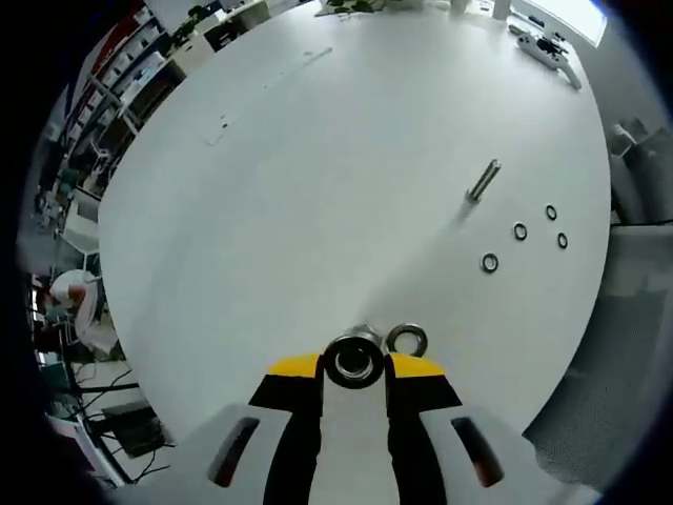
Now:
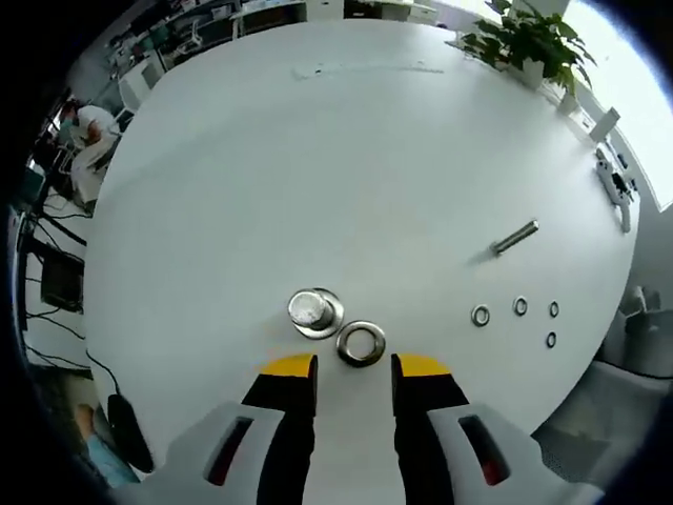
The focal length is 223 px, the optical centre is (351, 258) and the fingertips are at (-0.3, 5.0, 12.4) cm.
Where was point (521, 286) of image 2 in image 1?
[511, 212]
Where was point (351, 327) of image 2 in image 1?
[393, 335]
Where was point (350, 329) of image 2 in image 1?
[393, 337]
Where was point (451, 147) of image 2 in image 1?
[382, 121]
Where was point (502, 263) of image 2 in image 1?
[483, 203]
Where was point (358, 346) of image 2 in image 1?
[406, 347]
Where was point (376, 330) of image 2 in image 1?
[413, 327]
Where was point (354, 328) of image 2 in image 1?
[396, 335]
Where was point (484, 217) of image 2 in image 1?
[446, 170]
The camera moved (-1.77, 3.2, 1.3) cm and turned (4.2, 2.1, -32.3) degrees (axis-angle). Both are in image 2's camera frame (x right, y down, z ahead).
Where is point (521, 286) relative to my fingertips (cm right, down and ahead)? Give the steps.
Same point in image 1: (511, 212)
Lens distortion: too large to triangulate
Depth ≈ 18.1 cm
Right of the camera ≈ 17.6 cm
Down from the camera ≈ 2.9 cm
From the fingertips = (right, down, depth) - fingertips = (17.6, 2.9, 18.1) - (-0.3, 5.0, 12.4) = (17.9, -2.1, 5.7) cm
Between the fingers? no
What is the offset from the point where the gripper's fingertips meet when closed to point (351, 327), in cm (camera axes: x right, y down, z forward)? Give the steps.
Same point in image 1: (393, 335)
Lens distortion: too large to triangulate
Depth ≈ 16.0 cm
Right of the camera = (x - centre x) × depth / focal length = (351 - 351) × 16.0 / 223 = 0.0 cm
Down from the camera = (y - centre y) × depth / focal length = (327 - 258) × 16.0 / 223 = 5.0 cm
From the fingertips = (right, down, depth) - fingertips = (0.0, 5.0, 16.0) - (-0.3, 5.0, 12.4) = (0.3, 0.0, 3.6) cm
Between the fingers? no
